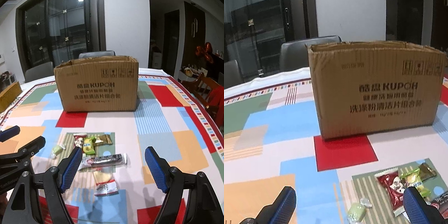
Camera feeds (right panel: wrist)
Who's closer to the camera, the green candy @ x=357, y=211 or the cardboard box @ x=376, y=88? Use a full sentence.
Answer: Of the green candy @ x=357, y=211 and the cardboard box @ x=376, y=88, the lower depth value goes to the green candy.
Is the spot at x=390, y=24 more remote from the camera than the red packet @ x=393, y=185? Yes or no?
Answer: Yes
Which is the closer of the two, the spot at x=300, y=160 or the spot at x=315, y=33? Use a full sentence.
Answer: Of the spot at x=300, y=160 and the spot at x=315, y=33, nearest the camera position is the spot at x=300, y=160.
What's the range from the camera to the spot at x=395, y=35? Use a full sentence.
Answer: The camera sees the spot at x=395, y=35 at a depth of 330.0 cm.
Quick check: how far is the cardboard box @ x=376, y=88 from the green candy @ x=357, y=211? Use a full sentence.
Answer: distance from the cardboard box @ x=376, y=88 to the green candy @ x=357, y=211 is roughly 17.8 cm
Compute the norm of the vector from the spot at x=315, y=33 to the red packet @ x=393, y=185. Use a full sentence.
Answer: Measured in 3D, the distance from the spot at x=315, y=33 to the red packet @ x=393, y=185 is 138.4 cm.
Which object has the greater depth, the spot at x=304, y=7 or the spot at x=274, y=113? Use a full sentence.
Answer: Given the spot at x=304, y=7 and the spot at x=274, y=113, the farther one from the lens is the spot at x=304, y=7.
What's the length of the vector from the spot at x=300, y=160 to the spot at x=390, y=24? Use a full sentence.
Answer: The straight-line distance between the spot at x=300, y=160 and the spot at x=390, y=24 is 383.1 cm.
